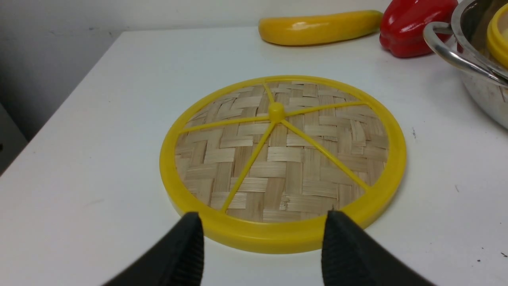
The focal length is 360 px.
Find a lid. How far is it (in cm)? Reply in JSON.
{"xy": [283, 152], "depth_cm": 29.6}
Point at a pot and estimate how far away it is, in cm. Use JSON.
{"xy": [484, 76], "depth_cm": 28.8}
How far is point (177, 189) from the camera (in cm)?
28.4
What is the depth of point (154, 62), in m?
0.467
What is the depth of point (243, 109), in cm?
34.6
